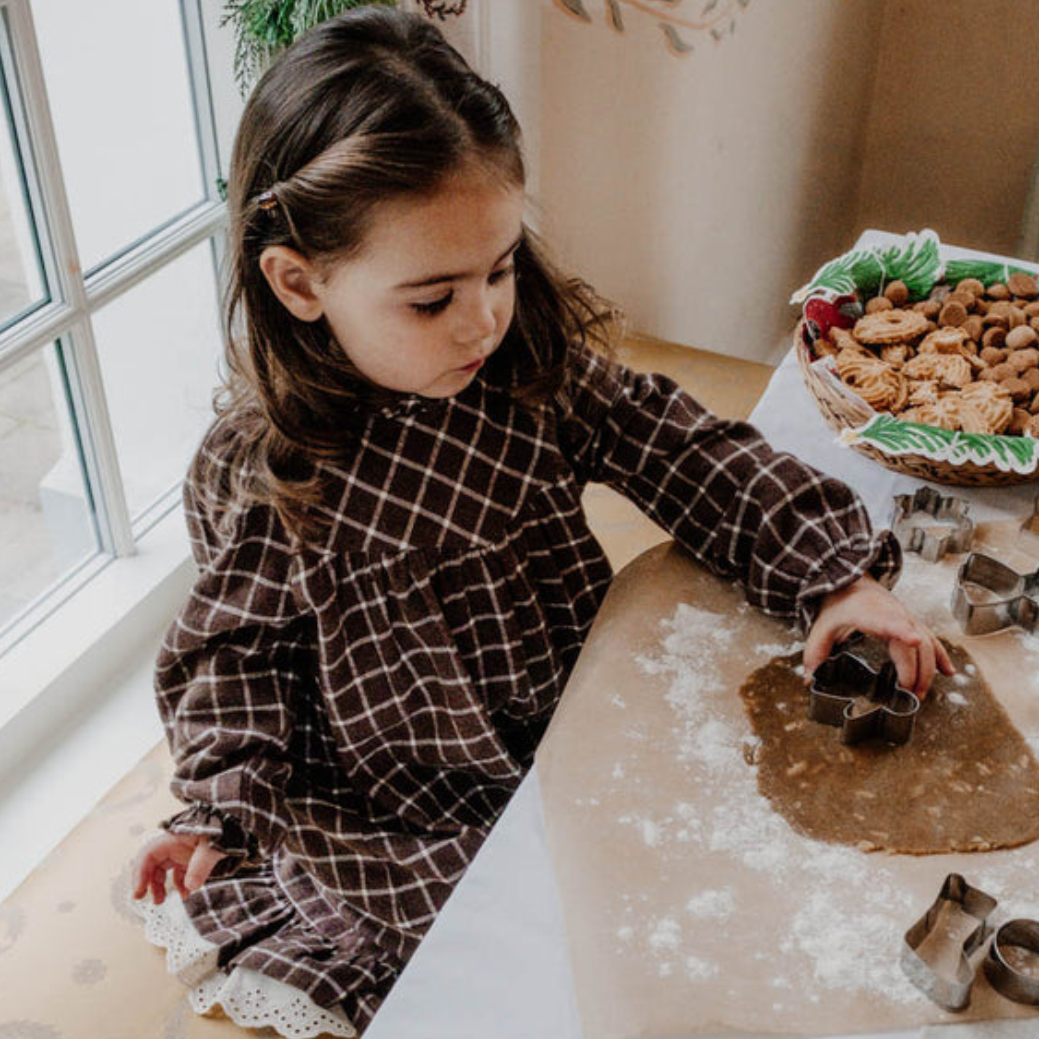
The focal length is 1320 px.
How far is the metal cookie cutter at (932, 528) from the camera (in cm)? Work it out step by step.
Edges: (891, 523), (974, 523)
Real span parallel to the image plane ≈ 7.1 cm
Span in the image = 974 - 891 = 83 px
Distance = focal length × real span / span in the image = 1320 × 7.1 / 83 = 112.9 cm
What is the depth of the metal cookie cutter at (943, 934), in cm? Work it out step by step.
Edges: (963, 876), (924, 995)
Real span parallel to the image plane ≈ 7.3 cm
Span in the image = √((963 - 924)² + (995 - 876)²) = 125 px
Distance = focal length × real span / span in the image = 1320 × 7.3 / 125 = 77.1 cm
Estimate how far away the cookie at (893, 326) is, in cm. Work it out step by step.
Edges: (852, 330), (934, 325)
Real span parallel to the image plane ≈ 7.8 cm
Span in the image = √((934 - 852)² + (330 - 325)²) = 82 px
Distance = focal length × real span / span in the image = 1320 × 7.8 / 82 = 125.6 cm
